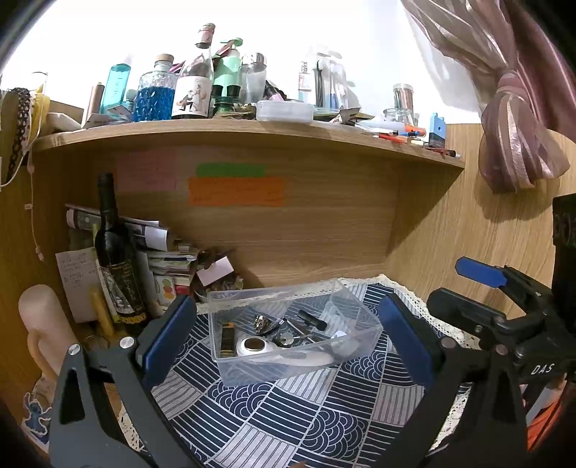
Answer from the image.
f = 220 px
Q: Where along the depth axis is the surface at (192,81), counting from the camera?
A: The camera is separated from the surface at (192,81) by 215 mm.
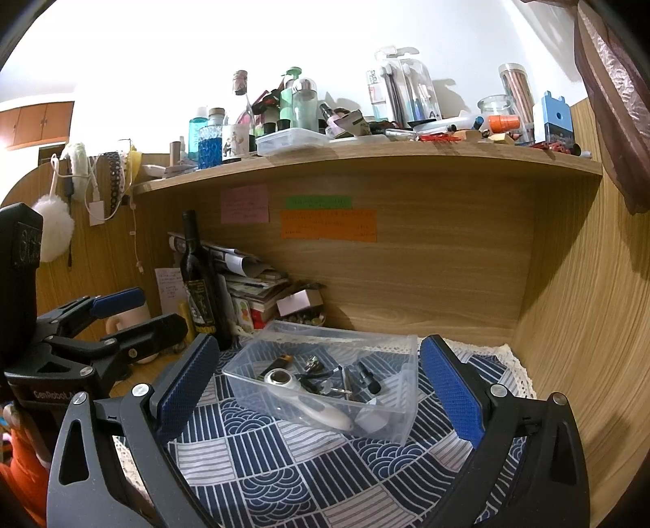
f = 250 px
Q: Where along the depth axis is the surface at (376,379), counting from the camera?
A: The camera is separated from the surface at (376,379) by 381 mm.
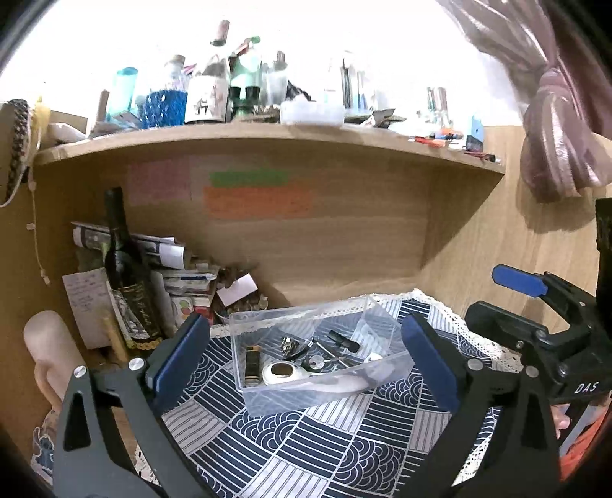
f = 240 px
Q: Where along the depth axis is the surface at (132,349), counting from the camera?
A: The camera is separated from the surface at (132,349) by 312 mm.
